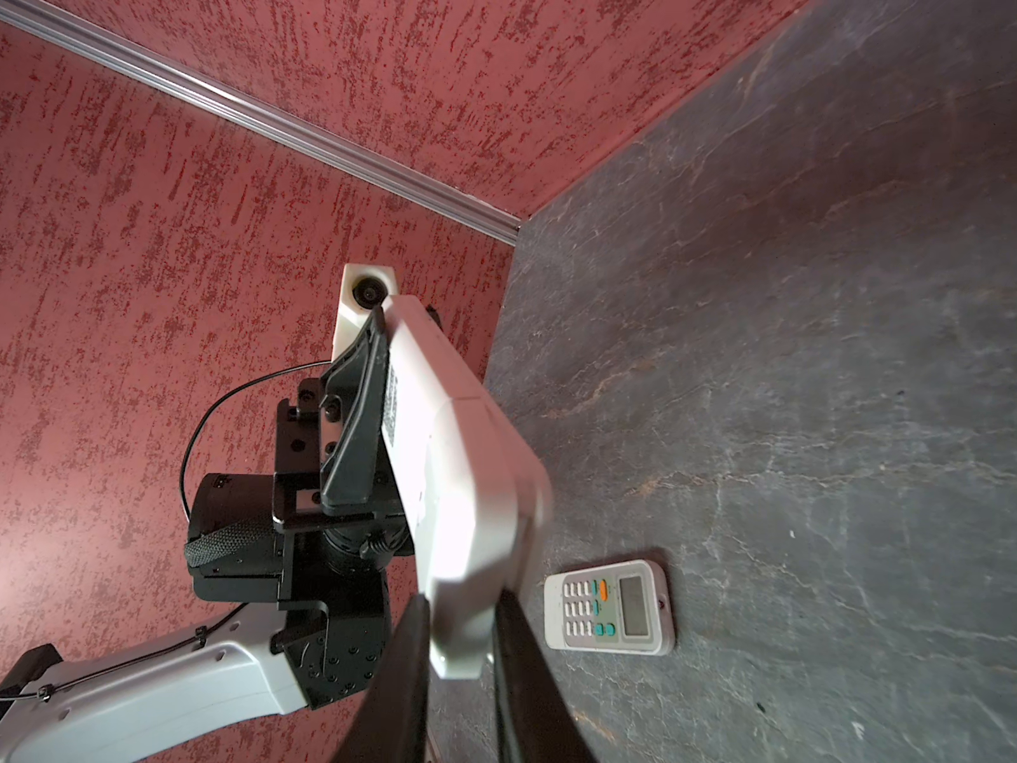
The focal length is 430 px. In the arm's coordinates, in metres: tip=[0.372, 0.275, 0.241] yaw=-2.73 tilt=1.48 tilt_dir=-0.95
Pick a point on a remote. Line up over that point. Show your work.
Remote: at (604, 605)
Going straight down, the gripper lands at: (449, 615)
Gap right in the picture ≈ -0.176 m, after correcting for the viewing angle (in raw pixels, the point is right of the landing spot)
Gap up in the picture ≈ 0.103 m
Picture right, in the arm's axes = (cos(yaw), sin(yaw)) = (cos(-2.73), sin(-2.73)) = (-0.916, -0.400)
Picture up, in the arm's axes = (-sin(yaw), cos(yaw)) = (0.400, -0.916)
Move = gap right × picture right + gap up × picture up = -0.176 × (-0.916, -0.400) + 0.103 × (0.400, -0.916) = (0.202, -0.024) m
Target = tip + move = (0.372, 0.275) + (0.202, -0.024) = (0.574, 0.251) m
Length of the move = √(0.202² + (-0.024)²) = 0.203 m
Lined up already (within 0.02 m)? 0.203 ≥ 0.02, so no
